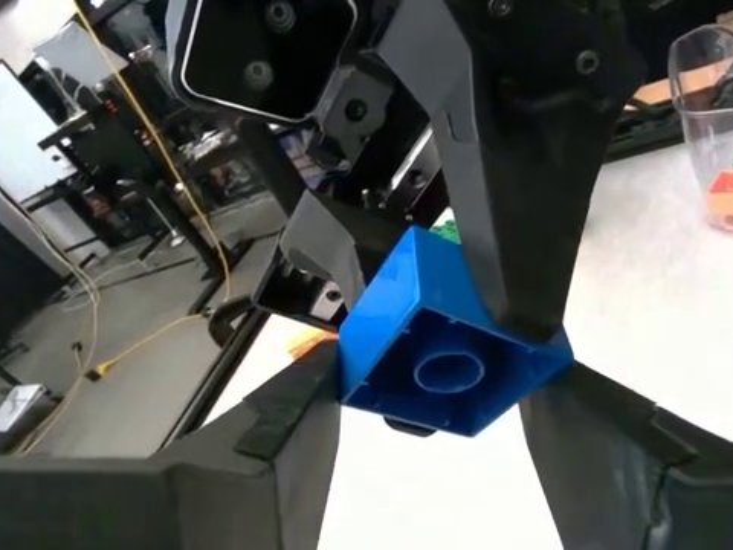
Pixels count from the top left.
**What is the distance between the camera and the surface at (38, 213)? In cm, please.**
371.5 cm

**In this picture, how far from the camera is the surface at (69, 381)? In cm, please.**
289.9 cm

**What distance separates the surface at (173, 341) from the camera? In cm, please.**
273.6 cm

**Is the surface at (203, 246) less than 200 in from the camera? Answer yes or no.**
yes

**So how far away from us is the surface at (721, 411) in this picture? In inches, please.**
10.9 in

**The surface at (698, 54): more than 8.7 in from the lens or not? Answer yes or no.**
yes

